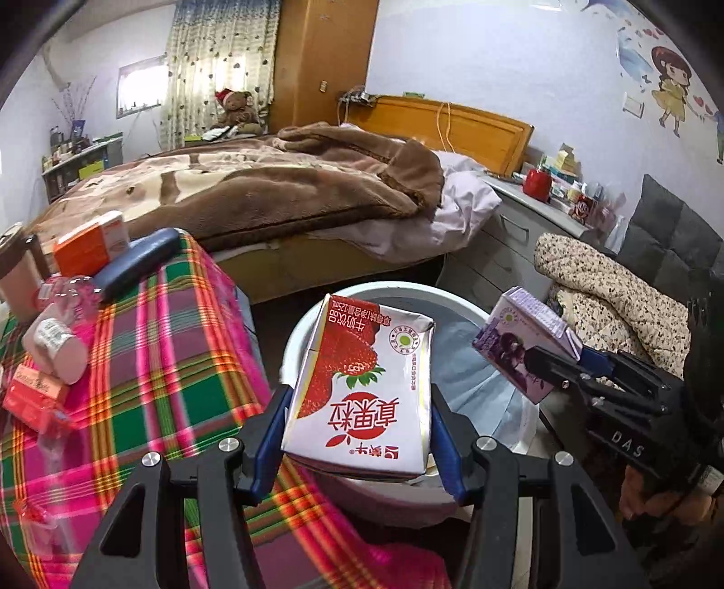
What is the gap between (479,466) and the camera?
7.0 centimetres

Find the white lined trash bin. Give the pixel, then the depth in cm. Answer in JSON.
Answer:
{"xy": [294, 335], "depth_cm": 24.2}

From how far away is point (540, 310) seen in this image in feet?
0.525

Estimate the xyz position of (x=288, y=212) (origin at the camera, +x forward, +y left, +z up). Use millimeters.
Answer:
(595, 162, 242)

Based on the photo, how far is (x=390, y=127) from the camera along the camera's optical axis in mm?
1395

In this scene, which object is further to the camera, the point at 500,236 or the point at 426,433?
the point at 500,236

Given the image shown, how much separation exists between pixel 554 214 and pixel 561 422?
0.689 meters

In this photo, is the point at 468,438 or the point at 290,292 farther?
the point at 290,292

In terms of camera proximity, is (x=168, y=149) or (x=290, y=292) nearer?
(x=290, y=292)

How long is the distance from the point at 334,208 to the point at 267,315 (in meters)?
0.367

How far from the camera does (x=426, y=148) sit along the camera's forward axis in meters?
0.779

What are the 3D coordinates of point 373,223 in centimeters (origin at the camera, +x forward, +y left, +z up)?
(65.9, -3.7, 23.3)

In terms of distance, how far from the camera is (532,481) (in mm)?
60

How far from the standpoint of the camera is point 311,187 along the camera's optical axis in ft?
2.053

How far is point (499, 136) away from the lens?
879 millimetres

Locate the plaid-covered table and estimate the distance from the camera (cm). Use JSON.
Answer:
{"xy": [150, 363], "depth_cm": 19.3}

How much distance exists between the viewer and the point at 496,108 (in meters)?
0.901

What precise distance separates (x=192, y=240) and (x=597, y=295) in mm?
707

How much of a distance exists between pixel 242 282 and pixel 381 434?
60.5cm
